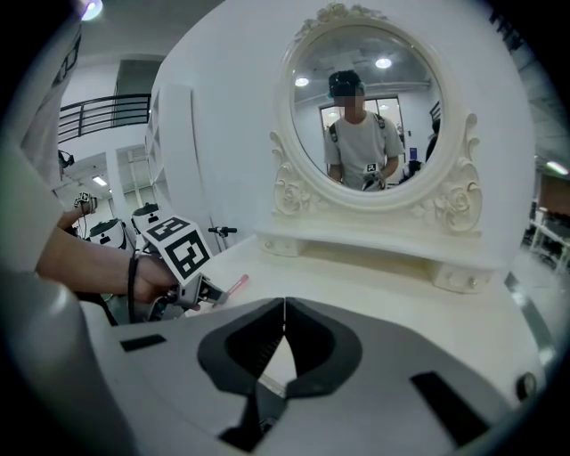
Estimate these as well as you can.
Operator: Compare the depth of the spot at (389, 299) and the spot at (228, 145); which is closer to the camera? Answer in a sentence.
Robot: In the comparison between the spot at (389, 299) and the spot at (228, 145), the closer to the camera is the spot at (389, 299).
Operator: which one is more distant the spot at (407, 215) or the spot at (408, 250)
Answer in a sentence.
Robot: Of the spot at (407, 215) and the spot at (408, 250), the one sitting further away is the spot at (407, 215).
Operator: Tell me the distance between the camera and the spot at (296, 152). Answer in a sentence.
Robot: The estimated depth of the spot at (296, 152) from the camera is 0.402 m.
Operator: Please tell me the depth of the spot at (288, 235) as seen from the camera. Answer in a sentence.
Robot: As far as I can tell, the spot at (288, 235) is 0.400 m from the camera.
